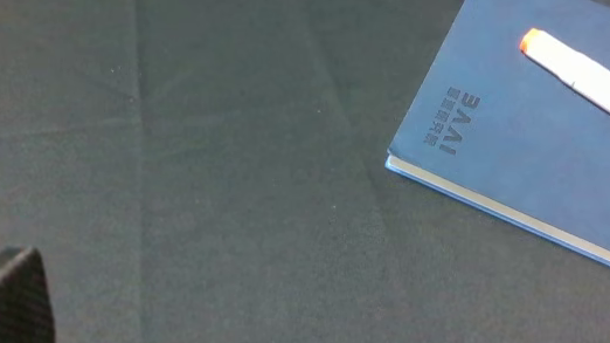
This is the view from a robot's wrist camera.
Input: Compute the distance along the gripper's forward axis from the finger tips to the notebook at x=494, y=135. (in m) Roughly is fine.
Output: about 0.24 m
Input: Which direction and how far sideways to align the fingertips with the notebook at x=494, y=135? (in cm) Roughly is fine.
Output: right 9 cm
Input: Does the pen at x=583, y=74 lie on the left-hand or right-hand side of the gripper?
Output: right
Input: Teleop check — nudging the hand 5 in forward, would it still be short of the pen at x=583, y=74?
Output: yep
